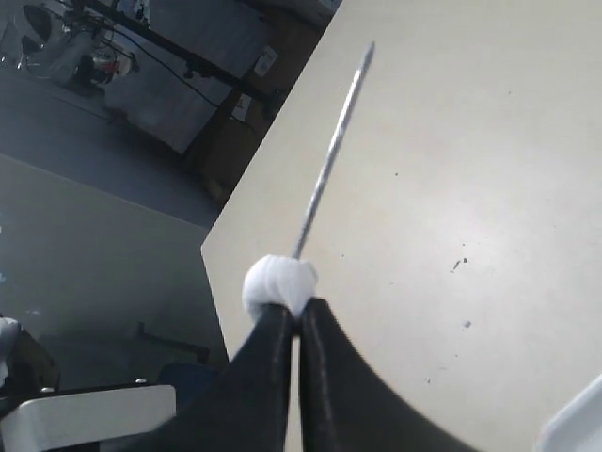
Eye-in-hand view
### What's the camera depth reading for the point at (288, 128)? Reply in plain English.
I'd say 0.79 metres.

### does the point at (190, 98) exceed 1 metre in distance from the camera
yes

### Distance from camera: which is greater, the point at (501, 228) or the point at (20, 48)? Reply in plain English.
That would be the point at (20, 48).

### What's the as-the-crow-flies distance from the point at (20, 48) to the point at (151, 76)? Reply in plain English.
Somewhere around 1.52 metres.

